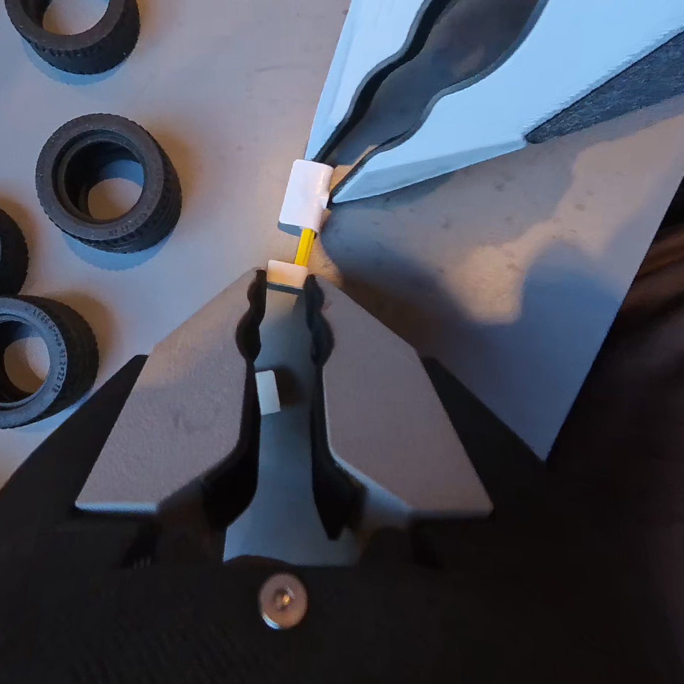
What depth does the camera see the spot at pixel (48, 3) at? Tell me briefly.
Somewhere near 5.2 inches.
What depth does the camera see the spot at pixel (664, 462) at? Tell me briefly.
Somewhere near 6.9 inches.
What depth does the camera see the spot at pixel (86, 327) at? Tell me briefly.
Somewhere near 5.4 inches.
